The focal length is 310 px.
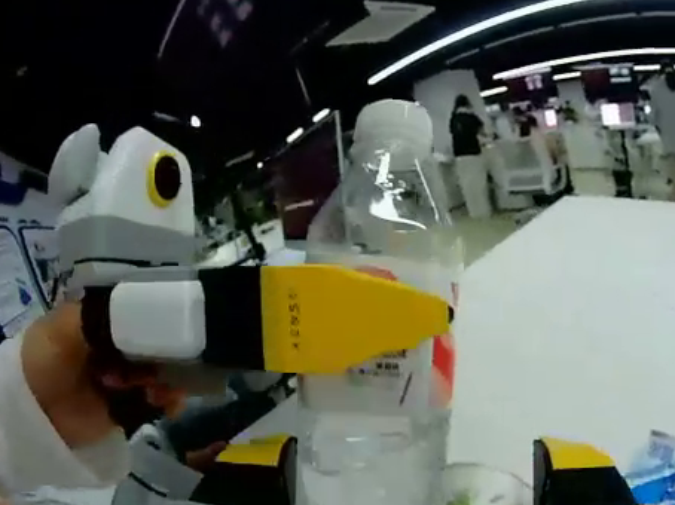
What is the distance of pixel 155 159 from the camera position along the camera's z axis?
12.3 centimetres

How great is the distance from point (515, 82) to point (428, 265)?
3.941 metres

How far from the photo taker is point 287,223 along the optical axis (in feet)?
2.584

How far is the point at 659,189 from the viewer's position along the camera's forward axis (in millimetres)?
1930

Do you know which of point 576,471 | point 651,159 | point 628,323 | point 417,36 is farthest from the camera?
point 417,36

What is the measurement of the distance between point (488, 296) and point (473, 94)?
4594 millimetres

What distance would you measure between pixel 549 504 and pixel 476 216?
3.896 meters

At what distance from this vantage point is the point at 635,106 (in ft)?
5.908

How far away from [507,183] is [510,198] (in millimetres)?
511

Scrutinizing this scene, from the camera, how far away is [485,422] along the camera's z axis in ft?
0.931

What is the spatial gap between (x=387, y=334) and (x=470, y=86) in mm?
5037

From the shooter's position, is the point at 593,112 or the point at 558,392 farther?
the point at 593,112

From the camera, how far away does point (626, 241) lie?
1.562ft

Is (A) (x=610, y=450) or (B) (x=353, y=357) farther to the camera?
(A) (x=610, y=450)

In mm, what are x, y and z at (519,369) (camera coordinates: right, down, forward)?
(230, 148, 333)

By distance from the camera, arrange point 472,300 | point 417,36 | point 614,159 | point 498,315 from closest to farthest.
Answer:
point 498,315
point 472,300
point 614,159
point 417,36

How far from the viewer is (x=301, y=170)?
654mm

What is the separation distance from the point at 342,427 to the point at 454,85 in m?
5.095

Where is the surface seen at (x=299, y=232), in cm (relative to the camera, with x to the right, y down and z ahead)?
(-8.8, -4.7, 72.7)

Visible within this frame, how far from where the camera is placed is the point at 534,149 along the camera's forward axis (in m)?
2.359

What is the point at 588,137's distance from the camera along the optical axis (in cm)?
271.6

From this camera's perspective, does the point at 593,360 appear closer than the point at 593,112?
Yes

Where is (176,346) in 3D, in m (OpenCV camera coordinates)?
(-0.044, 0.023, 0.073)
